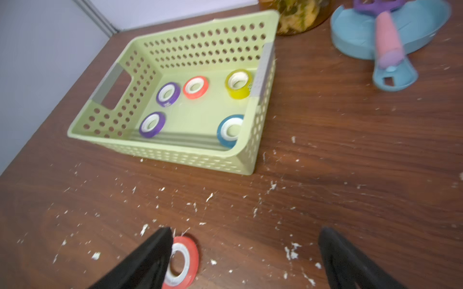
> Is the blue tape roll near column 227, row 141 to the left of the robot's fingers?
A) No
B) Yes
B)
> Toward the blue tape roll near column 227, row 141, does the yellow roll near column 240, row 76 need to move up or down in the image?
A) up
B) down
B)
